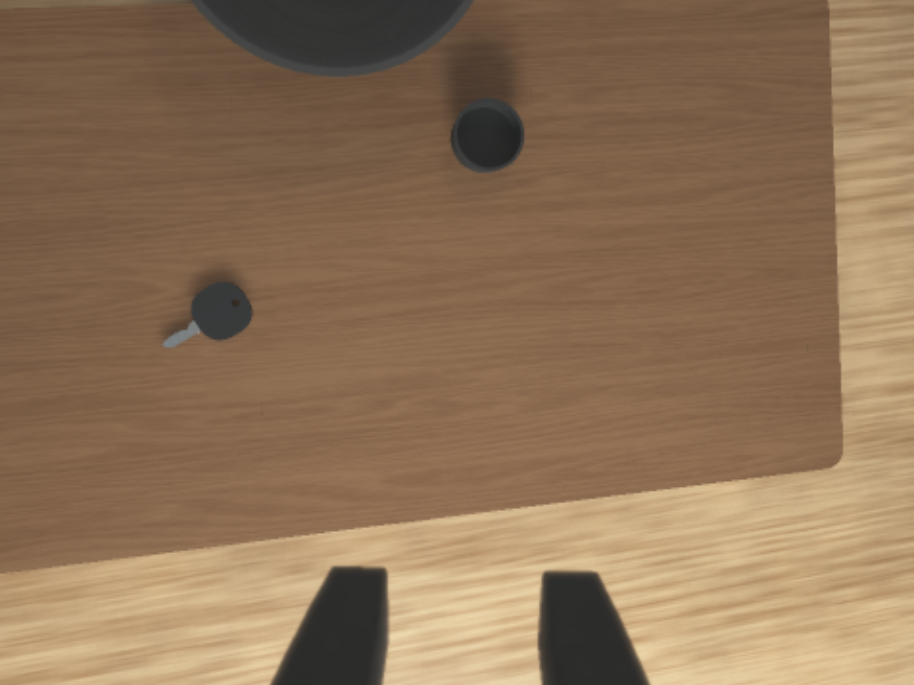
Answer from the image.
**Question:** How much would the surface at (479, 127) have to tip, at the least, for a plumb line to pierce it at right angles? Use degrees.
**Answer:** 0

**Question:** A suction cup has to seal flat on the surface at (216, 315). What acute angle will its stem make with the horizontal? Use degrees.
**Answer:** 90

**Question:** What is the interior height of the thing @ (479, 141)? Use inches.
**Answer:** 0.5

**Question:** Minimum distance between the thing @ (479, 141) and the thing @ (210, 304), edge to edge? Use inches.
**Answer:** 5.0

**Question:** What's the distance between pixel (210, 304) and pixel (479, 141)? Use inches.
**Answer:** 6.2

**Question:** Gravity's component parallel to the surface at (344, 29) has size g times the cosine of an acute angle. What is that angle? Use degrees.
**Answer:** 46

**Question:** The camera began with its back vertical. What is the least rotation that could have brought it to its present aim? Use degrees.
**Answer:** 80

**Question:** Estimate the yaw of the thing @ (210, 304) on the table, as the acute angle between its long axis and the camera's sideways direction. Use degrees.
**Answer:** 31

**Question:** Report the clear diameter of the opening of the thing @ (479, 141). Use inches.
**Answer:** 1.3

